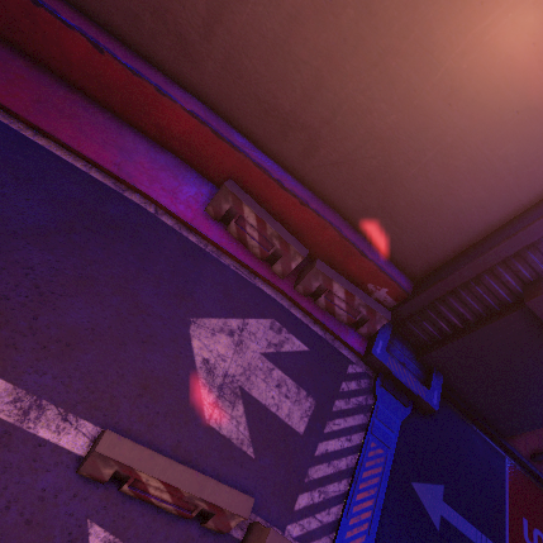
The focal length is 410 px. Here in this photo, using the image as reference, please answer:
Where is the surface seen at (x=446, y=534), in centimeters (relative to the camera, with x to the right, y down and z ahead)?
(408, 615, 863)

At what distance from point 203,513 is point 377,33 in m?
8.99

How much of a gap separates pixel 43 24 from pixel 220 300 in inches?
257

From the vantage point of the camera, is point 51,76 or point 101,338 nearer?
point 101,338

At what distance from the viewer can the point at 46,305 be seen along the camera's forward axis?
22.9ft

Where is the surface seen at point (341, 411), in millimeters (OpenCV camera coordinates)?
(1622, 3259, 8978)

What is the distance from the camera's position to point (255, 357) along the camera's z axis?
8.56 m

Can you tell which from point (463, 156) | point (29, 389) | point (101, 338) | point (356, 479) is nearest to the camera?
point (29, 389)

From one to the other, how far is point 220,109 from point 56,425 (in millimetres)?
7398

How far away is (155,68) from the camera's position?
31.5 feet

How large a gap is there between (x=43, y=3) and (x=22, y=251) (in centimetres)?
507

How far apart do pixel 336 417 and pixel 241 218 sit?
200 inches

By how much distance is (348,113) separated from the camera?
899 cm

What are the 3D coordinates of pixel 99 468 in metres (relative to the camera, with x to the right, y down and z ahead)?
(-2.40, 2.80, 5.68)

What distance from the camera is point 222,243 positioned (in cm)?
964

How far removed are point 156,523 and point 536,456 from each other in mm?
11637

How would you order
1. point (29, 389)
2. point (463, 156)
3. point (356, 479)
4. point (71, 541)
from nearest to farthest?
point (71, 541) < point (29, 389) < point (356, 479) < point (463, 156)

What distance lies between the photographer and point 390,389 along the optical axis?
32.7ft

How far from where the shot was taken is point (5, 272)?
694 cm

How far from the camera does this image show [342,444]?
335 inches

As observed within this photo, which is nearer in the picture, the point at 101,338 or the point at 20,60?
the point at 101,338

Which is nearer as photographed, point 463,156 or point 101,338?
point 101,338

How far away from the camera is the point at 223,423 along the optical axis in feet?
24.3
